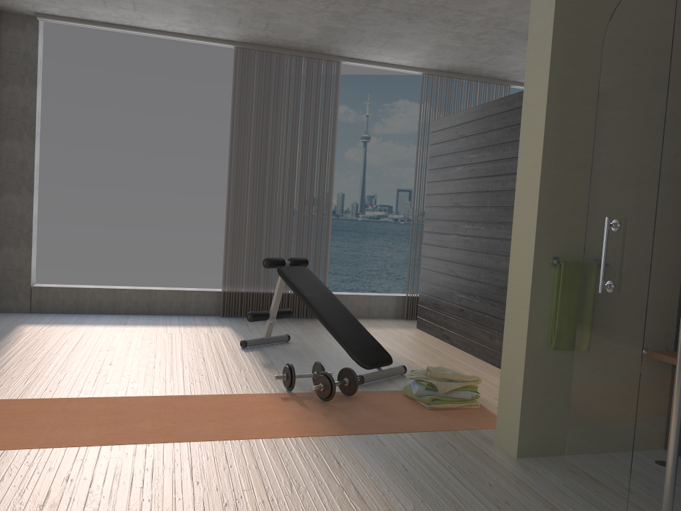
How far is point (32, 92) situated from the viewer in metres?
5.48

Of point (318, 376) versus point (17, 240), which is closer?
point (318, 376)

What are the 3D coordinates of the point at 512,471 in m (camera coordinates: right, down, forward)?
(0.78, 0.98, 2.67)

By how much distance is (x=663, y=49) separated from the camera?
2118mm

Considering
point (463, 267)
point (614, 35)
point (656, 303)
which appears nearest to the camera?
point (656, 303)

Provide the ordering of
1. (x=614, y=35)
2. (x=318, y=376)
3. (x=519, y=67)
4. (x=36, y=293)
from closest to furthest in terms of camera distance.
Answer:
(x=614, y=35) → (x=318, y=376) → (x=36, y=293) → (x=519, y=67)

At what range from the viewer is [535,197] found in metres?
2.78

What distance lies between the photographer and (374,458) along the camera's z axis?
272 centimetres

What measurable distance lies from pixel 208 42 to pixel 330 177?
1802 mm

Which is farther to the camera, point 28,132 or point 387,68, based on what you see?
point 387,68

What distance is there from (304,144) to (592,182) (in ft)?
13.3

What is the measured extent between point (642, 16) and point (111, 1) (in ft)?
13.9

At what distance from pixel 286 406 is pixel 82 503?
4.50ft

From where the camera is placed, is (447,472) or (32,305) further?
(32,305)

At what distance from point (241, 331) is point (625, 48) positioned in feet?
13.2

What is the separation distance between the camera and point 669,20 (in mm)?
2098

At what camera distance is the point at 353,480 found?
8.14 feet

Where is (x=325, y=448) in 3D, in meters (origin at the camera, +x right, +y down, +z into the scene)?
(-0.07, 0.92, 2.80)

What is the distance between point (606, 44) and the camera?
2397 mm

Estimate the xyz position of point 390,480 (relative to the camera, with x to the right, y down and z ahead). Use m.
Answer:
(0.21, 0.95, 2.50)

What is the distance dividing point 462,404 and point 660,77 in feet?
6.91

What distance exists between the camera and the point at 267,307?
20.3ft

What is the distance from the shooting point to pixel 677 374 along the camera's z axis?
6.56 ft
